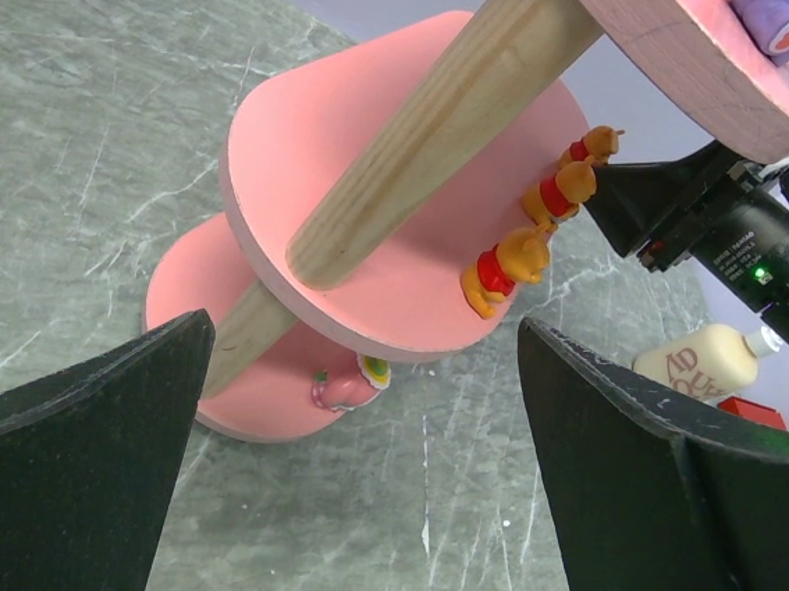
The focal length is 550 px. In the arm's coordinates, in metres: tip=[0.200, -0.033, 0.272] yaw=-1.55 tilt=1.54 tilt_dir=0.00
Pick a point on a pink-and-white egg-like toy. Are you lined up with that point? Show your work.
Pink-and-white egg-like toy: at (351, 387)
Where the gripper would land if lowered straight down: (137, 509)
Gap right in the picture ~ 0.096 m
Gap up in the picture ~ 0.073 m
Picture right, in the arm's axes = (cos(yaw), sin(yaw)) = (cos(-1.55), sin(-1.55)) = (0.021, -1.000)
Picture up, in the arm's axes = (-sin(yaw), cos(yaw)) = (1.000, 0.021)
Move = gap right * picture right + gap up * picture up = 0.096 * (0.021, -1.000) + 0.073 * (1.000, 0.021) = (0.075, -0.094) m
New position = tip + move = (0.200, -0.033) + (0.075, -0.094) = (0.275, -0.127) m
Distance to move = sqrt(0.075**2 + (-0.094)**2) = 0.120 m
Lined up (within 0.02 m)? 0.120 >= 0.02, so no
